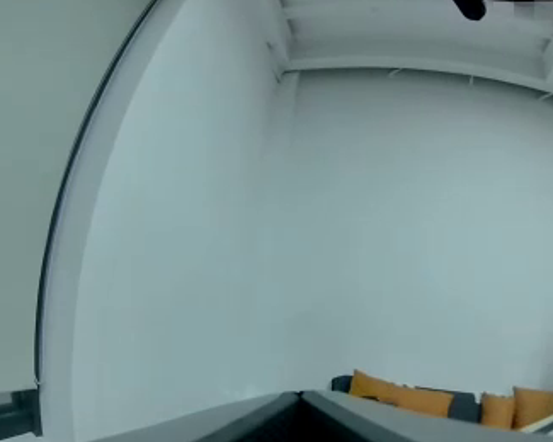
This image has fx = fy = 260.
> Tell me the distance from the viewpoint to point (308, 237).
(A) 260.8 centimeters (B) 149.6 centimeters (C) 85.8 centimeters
(B) 149.6 centimeters
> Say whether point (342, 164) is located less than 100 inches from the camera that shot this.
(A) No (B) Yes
(B) Yes
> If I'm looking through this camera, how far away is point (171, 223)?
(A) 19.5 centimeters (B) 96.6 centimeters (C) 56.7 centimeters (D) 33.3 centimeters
(B) 96.6 centimeters
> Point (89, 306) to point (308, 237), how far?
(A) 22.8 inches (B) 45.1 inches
(B) 45.1 inches
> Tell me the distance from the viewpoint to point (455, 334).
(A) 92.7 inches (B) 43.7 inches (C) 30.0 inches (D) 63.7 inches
(B) 43.7 inches
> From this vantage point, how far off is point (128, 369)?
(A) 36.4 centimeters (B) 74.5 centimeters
(B) 74.5 centimeters
